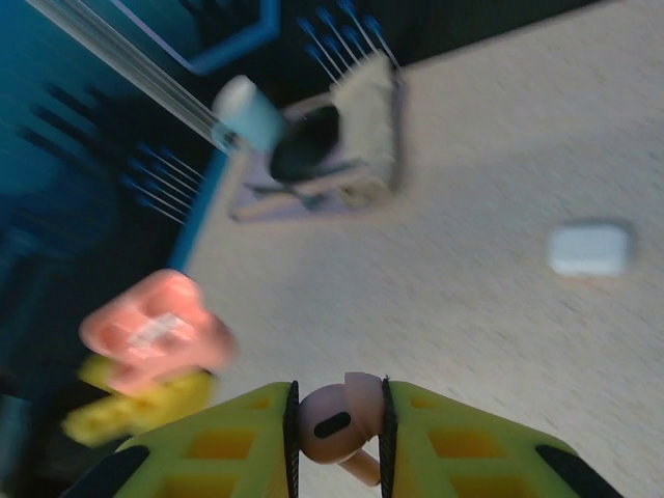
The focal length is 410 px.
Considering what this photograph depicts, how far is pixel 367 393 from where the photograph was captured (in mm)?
84

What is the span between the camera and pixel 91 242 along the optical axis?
0.688 m

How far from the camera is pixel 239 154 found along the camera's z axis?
2.639 ft

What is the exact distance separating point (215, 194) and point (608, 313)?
0.672 metres

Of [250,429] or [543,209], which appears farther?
[543,209]

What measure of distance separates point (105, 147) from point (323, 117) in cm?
39.2

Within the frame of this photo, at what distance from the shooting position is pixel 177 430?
0.068m

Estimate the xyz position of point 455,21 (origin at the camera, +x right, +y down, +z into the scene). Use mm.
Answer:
(159, -302, 524)

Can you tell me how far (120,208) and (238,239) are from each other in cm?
23.8

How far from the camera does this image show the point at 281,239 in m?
0.607

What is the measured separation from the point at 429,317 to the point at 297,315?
0.181 metres

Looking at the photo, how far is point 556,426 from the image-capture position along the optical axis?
0.308m

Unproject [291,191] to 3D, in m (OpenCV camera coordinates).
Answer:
(-0.065, -0.095, 0.623)

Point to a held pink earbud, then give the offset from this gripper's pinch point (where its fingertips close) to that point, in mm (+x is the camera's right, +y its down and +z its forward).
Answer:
(337, 420), offset (-1, -1, -12)

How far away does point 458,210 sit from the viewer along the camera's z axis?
44.7 cm

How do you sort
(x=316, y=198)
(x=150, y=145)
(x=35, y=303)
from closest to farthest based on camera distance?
(x=316, y=198) → (x=35, y=303) → (x=150, y=145)

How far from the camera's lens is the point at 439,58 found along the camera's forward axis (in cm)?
57.6

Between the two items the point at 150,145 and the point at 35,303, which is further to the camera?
the point at 150,145
